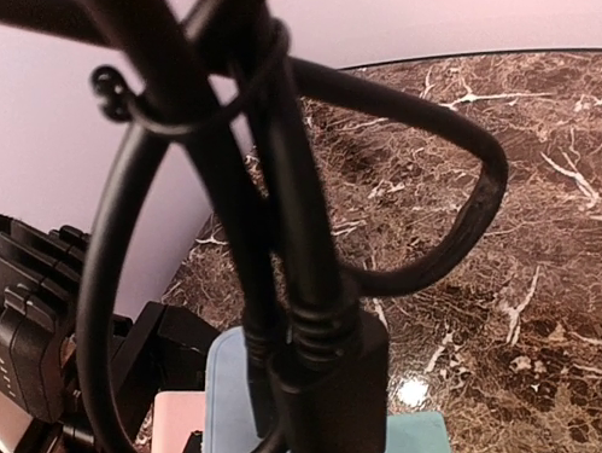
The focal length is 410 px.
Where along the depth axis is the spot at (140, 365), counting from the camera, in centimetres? About 14.4 cm
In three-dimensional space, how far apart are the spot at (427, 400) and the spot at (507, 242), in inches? About 6.0 in
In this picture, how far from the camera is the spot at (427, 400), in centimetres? About 29.6 cm
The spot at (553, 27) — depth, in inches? About 16.0 in
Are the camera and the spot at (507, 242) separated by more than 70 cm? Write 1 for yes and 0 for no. 0
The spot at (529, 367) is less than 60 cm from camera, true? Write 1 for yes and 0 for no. 1
